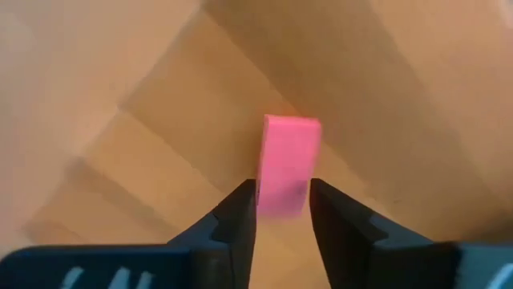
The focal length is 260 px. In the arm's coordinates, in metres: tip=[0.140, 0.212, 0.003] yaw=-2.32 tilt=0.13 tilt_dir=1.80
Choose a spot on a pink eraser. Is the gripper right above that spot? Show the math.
Pink eraser: pixel (288, 164)
Spot straight below the gripper: (285, 189)
Offset right in the image ≈ 0.000 m
Offset up in the image ≈ 0.013 m
Image right, in the arm's axes = (cos(yaw), sin(yaw)) = (cos(-2.32), sin(-2.32)) = (-0.681, -0.732)
Image up, in the arm's axes = (-sin(yaw), cos(yaw)) = (0.732, -0.681)
Move = offset right × image right + offset up × image up = 0.000 × (-0.681, -0.732) + 0.013 × (0.732, -0.681) = (0.010, -0.009) m
Goal = tip + move = (0.140, 0.212) + (0.010, -0.009) = (0.150, 0.203) m
Distance to move = √(0.010² + (-0.009)²) = 0.013 m
Lined up (within 0.02 m)? 0.013 < 0.02, so yes
